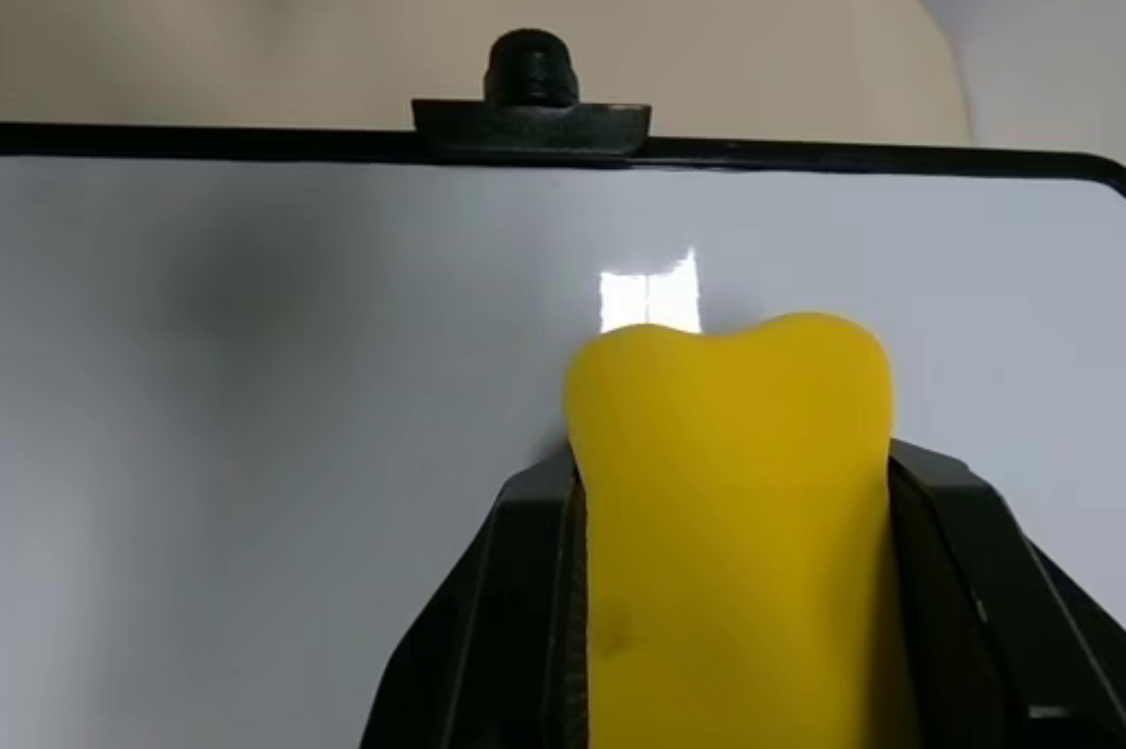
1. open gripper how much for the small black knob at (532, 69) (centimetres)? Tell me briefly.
1 cm or so.
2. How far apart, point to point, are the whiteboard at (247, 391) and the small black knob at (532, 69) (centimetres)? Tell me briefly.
Around 6 cm.
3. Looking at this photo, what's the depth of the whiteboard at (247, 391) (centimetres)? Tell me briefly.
Looks like 10 cm.
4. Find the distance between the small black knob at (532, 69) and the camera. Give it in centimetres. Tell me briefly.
Its depth is about 12 cm.
